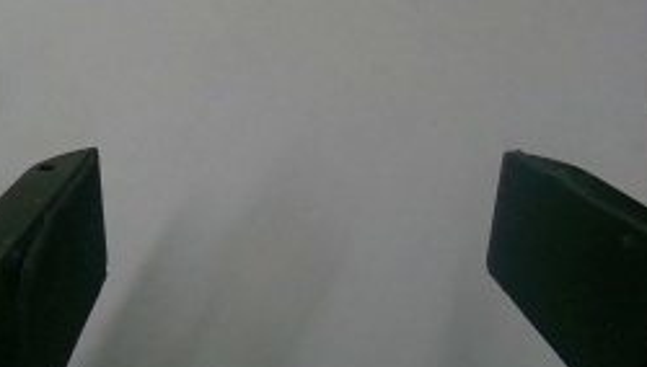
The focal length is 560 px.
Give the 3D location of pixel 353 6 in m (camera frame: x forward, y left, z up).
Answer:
(0.187, -0.009, 0.058)

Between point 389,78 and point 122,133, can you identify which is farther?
point 389,78

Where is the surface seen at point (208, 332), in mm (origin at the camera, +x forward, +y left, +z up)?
(129, 27, -35)

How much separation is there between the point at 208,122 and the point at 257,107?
0.050ft

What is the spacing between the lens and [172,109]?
15.2cm

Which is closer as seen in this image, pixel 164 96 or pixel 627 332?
pixel 627 332

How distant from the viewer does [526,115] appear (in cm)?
18.6

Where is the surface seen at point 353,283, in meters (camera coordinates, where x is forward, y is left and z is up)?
(0.145, -0.007, -0.025)

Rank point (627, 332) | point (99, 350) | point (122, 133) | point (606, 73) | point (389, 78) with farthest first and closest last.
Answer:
point (606, 73) → point (389, 78) → point (122, 133) → point (99, 350) → point (627, 332)

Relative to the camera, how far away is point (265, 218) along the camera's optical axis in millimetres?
145

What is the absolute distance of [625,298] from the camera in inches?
3.14

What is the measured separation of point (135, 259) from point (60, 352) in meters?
0.058

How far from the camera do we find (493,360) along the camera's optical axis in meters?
0.146

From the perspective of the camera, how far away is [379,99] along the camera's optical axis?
173 mm

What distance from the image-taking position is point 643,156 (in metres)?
0.191

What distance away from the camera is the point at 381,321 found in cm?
14.2

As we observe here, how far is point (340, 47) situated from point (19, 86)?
9.5cm

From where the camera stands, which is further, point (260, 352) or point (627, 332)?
point (260, 352)

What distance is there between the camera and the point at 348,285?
0.472 feet

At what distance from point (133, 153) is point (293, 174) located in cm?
4.3

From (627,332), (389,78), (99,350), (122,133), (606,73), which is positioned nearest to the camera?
(627,332)

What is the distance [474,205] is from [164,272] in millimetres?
88

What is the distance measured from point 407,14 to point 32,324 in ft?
0.524
